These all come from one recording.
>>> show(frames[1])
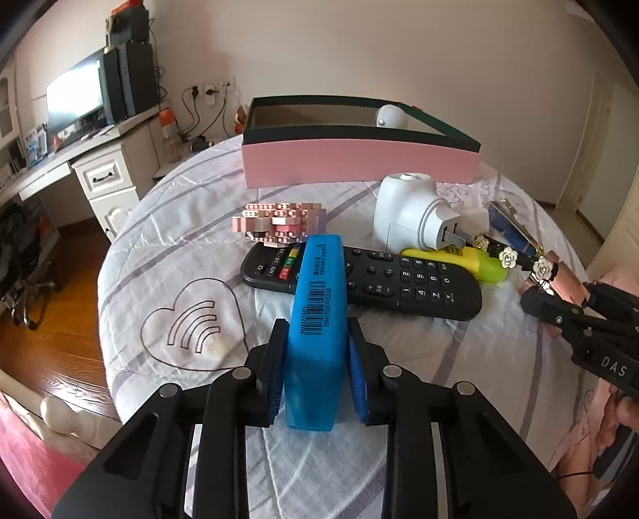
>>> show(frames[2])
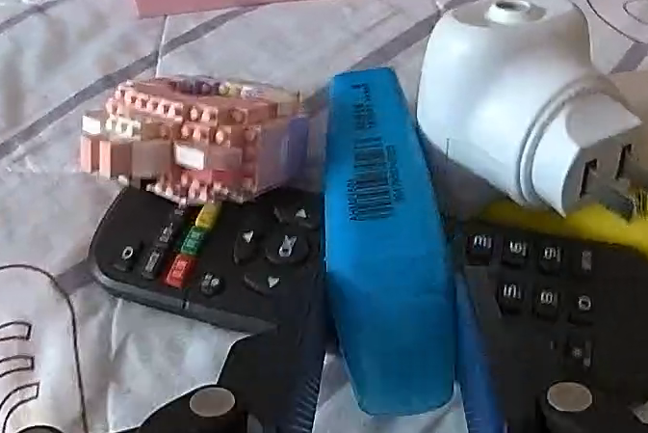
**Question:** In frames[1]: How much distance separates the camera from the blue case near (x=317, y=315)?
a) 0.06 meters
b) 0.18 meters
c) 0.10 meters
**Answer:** c)

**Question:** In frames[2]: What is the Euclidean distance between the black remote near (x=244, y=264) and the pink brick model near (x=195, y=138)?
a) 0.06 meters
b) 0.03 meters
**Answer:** b)

